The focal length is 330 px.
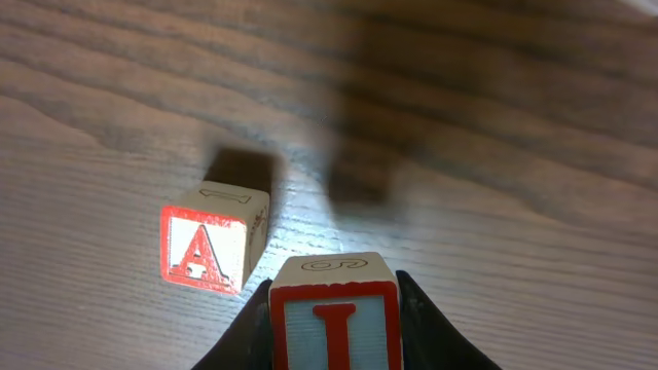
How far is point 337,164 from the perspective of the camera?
0.130 metres

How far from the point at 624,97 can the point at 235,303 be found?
17.1 centimetres

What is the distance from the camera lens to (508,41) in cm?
11.2

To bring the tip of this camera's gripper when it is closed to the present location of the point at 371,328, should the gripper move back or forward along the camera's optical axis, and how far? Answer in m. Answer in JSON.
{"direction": "back", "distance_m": 0.020}

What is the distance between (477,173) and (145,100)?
0.131 metres

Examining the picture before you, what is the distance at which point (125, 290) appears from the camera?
0.513 feet

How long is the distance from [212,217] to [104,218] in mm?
73

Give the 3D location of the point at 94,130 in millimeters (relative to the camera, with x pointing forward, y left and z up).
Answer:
(136, 96, 22)

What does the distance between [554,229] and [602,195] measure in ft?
0.067

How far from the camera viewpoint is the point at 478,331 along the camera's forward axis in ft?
0.468

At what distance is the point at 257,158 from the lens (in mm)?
133

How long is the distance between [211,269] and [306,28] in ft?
0.297

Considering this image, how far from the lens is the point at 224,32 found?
12.1 cm

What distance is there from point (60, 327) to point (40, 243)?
4.6 cm

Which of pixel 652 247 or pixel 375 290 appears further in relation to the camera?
pixel 652 247

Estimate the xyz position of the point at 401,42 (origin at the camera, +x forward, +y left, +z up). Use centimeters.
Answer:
(11.6, -2.6, 4.9)

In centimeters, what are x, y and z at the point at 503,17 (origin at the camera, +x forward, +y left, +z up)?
(11.1, -5.9, 5.5)

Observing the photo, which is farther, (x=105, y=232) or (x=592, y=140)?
(x=105, y=232)

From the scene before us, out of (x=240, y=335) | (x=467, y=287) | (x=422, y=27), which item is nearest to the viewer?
(x=240, y=335)

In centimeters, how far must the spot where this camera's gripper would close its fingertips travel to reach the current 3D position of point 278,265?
5.4

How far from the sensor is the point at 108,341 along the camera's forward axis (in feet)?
0.545

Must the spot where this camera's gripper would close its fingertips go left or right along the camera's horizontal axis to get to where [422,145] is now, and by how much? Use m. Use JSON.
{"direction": "right", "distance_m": 0.036}

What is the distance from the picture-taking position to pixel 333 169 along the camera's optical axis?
0.428 feet

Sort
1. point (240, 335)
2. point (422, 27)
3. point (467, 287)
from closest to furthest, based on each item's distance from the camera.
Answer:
point (240, 335), point (422, 27), point (467, 287)

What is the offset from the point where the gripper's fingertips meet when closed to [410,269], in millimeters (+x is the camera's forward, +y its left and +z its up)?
(44, -35, -1)

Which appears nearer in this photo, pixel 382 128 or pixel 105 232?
pixel 382 128

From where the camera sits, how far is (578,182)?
122 mm
